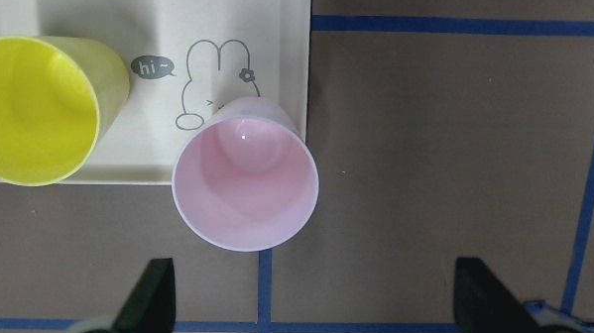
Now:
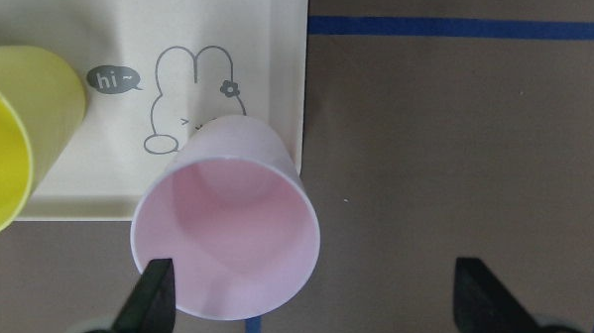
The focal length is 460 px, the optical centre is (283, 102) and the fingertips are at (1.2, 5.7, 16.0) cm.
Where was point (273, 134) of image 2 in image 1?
[282, 112]
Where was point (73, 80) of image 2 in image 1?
[121, 67]
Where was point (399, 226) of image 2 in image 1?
[390, 195]
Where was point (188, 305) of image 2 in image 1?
[214, 239]
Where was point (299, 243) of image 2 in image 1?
[302, 194]
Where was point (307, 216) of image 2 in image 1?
[309, 170]
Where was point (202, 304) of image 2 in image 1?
[225, 239]
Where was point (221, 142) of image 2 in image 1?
[241, 111]
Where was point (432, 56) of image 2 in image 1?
[417, 50]
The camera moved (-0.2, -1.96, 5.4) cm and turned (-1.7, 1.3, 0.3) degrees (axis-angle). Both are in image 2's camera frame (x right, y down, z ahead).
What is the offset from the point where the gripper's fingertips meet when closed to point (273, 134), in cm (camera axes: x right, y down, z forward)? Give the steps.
Match in image 1: (282, 112)
Lens distortion: small
Corrected for the turn = (282, 112) rotated by (1.7, -1.3, -0.3) degrees = (272, 98)
Parallax in y = 98 - 134 = -36 px
Pixels from centre = 98 - 102 = -4 px
Depth = (focal length * move down - pixels from centre * move ahead) / parallax = (460 * (-1.96) - (-4) * 5.4) / (-36) = (-901.6 - (-21.6)) / (-36) = -880 / (-36) = 24.4 cm
Right of the camera = (x - centre x) * depth / focal length = (273 - 283) * 24.4 / 460 = -0.5 cm
Down from the camera = (y - centre y) * depth / focal length = (134 - 102) * 24.4 / 460 = 1.7 cm
From the fingertips = (right, down, depth) - fingertips = (-0.5, 1.7, 24.4) - (1.2, 5.7, 16.0) = (-1.7, -4.0, 8.4) cm
Between the fingers? no
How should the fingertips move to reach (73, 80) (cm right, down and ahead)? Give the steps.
Match in image 1: (121, 67)
Lens distortion: small
Corrected for the turn = (121, 67) rotated by (1.7, -1.3, -0.3) degrees = (108, 54)
Parallax in x = 108 - 73 = 35 px
Pixels from centre = 108 - 283 = -175 px
Depth = (focal length * move right - pixels from centre * move ahead) / parallax = (460 * (-0.2) - (-175) * 5.4) / 35 = (-92 - (-945)) / 35 = 853 / 35 = 24.4 cm
Right of the camera = (x - centre x) * depth / focal length = (73 - 283) * 24.4 / 460 = -11.1 cm
Down from the camera = (y - centre y) * depth / focal length = (80 - 102) * 24.4 / 460 = -1.2 cm
From the fingertips = (right, down, depth) - fingertips = (-11.1, -1.2, 24.4) - (1.2, 5.7, 16.0) = (-12.3, -6.9, 8.4) cm
Between the fingers? no
